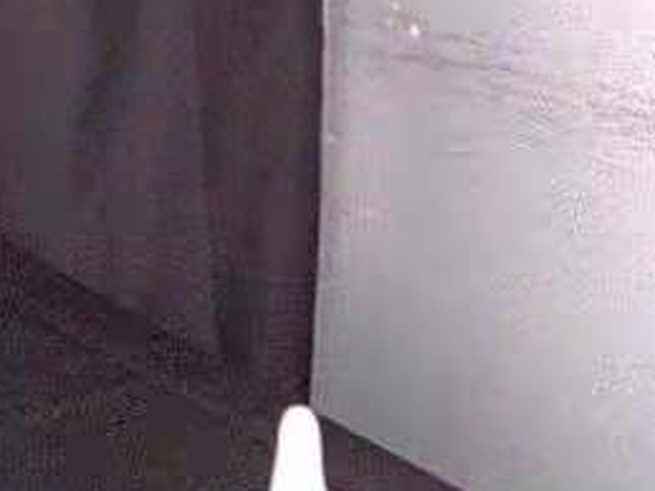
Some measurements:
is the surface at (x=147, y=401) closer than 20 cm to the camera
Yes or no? No.
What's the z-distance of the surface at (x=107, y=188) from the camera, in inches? 36.4 in.
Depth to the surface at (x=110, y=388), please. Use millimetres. 619 mm.
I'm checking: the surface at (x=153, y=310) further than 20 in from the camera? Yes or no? Yes.
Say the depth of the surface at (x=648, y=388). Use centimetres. 80.6 cm.
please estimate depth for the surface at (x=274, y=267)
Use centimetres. 96.5 cm.
